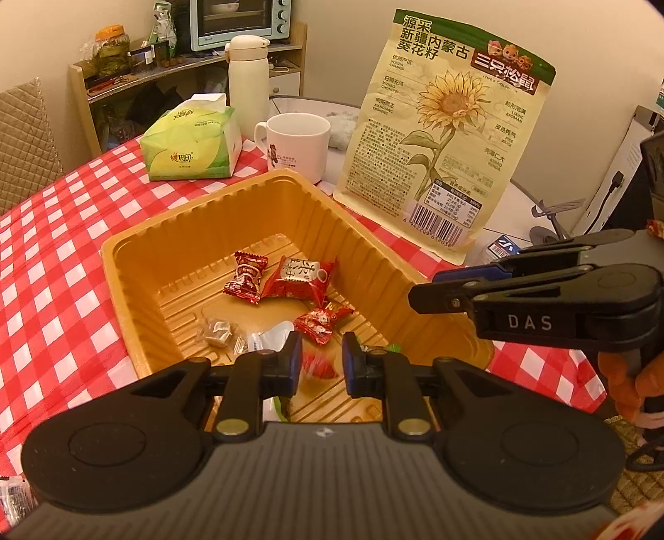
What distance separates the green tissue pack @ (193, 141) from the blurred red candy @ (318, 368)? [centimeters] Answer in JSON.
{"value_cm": 32.7}

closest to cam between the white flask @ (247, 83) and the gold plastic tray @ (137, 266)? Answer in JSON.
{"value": "gold plastic tray"}

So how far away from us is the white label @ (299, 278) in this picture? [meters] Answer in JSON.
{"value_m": 0.268}

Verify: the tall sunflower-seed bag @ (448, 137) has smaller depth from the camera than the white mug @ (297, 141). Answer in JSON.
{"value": true}

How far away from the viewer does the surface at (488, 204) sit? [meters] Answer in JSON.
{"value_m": 0.293}

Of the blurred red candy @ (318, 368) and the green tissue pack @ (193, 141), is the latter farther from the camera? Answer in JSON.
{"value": true}

